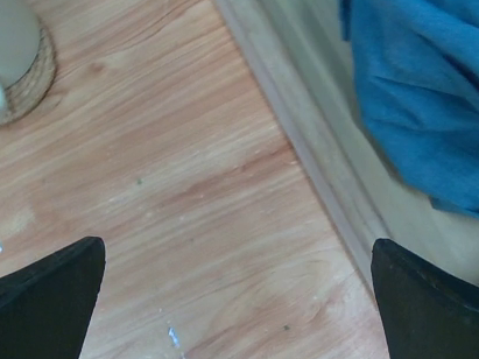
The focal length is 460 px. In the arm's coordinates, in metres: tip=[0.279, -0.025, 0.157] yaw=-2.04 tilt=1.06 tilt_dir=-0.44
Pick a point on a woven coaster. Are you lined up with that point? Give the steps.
Woven coaster: pixel (29, 90)
Spot straight below the gripper: (258, 265)
Gap right in the image ≈ -0.158 m
Gap up in the image ≈ 0.119 m
Image right, in the arm's axes = (cos(yaw), sin(yaw)) = (cos(-2.04), sin(-2.04)) = (-0.452, -0.892)
Image up, in the arm's axes = (-sin(yaw), cos(yaw)) = (0.892, -0.452)
Move = gap right × image right + gap up × image up = -0.158 × (-0.452, -0.892) + 0.119 × (0.892, -0.452) = (0.178, 0.087) m
Goal = tip + move = (0.279, -0.025) + (0.178, 0.087) = (0.457, 0.062) m
Length of the move = √(0.178² + 0.087²) = 0.198 m
Lined up (within 0.02 m)? 0.198 ≥ 0.02, so no
